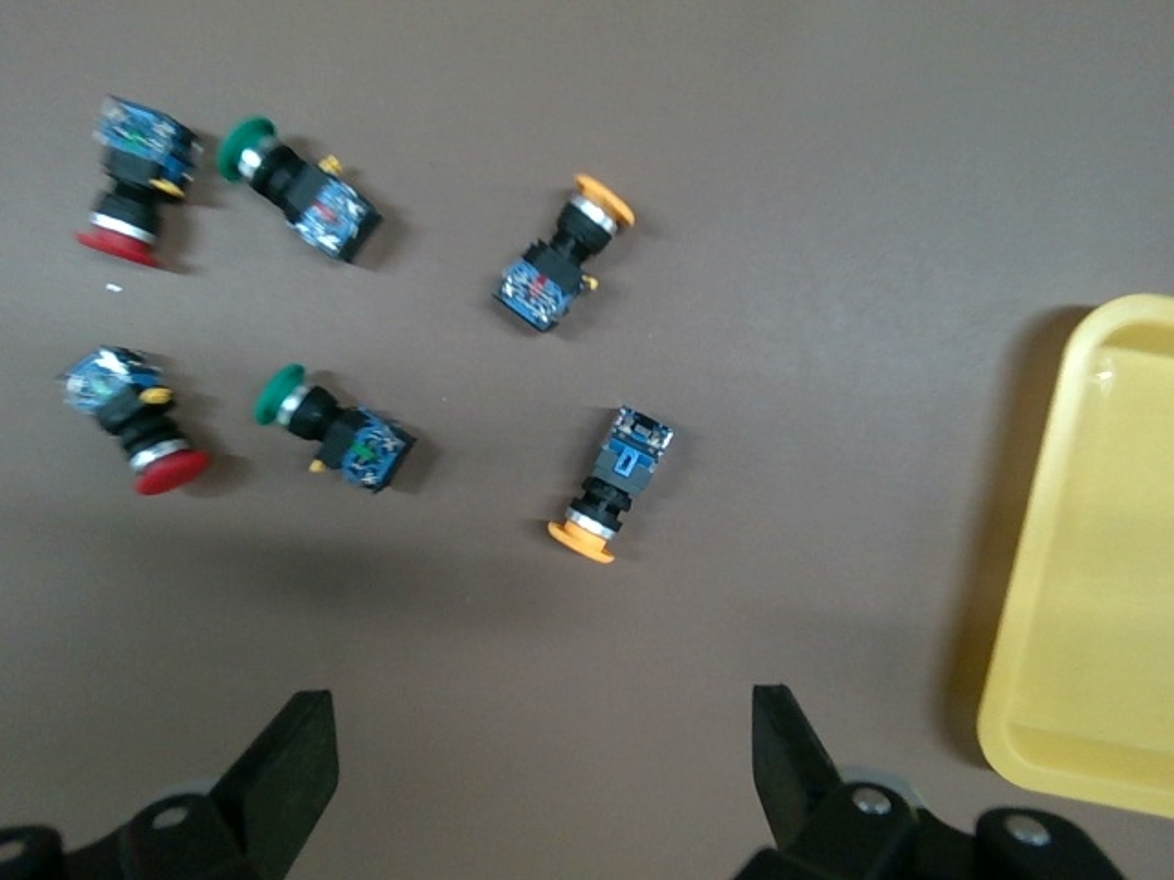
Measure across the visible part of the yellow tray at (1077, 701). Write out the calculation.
True size ≈ 24.3 cm
Edges: (1075, 330), (1075, 796)
Size in pixels = 796 − 330 = 466 px
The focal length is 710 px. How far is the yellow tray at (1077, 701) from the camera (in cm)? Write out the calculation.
Depth = focal length × true size / size in pixels = 710 × 24.3 / 466 = 37.0 cm
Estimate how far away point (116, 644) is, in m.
0.412
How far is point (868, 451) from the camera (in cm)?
38.7
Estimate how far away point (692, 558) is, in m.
0.396
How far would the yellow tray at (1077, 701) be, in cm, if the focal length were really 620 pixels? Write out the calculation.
Depth = focal length × true size / size in pixels = 620 × 24.3 / 466 = 32.3 cm
